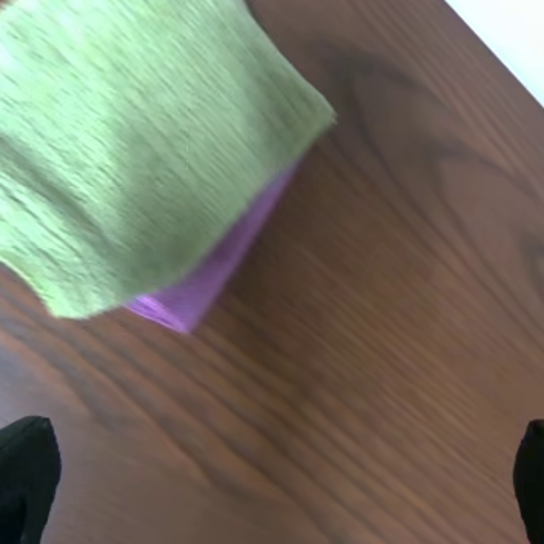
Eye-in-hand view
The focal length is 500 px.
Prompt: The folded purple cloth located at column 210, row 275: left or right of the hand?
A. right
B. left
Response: B

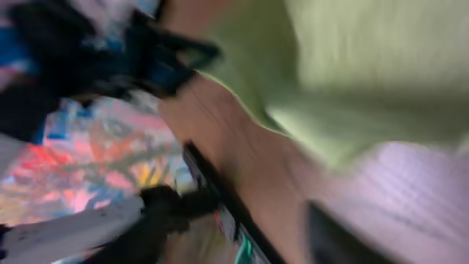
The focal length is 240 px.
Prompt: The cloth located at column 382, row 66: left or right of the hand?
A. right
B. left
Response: A

